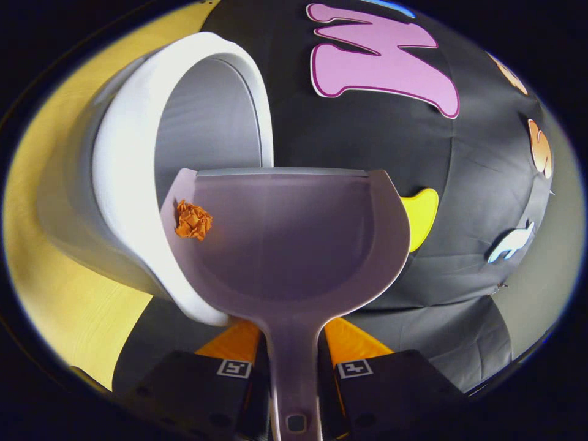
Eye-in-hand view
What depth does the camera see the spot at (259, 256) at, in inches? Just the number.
6.1
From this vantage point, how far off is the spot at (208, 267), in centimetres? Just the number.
14.9
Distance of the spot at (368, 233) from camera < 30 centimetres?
Yes.
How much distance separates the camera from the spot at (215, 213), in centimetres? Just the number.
16.9
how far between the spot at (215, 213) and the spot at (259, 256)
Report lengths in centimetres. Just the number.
6.1
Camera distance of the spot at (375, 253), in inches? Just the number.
5.9
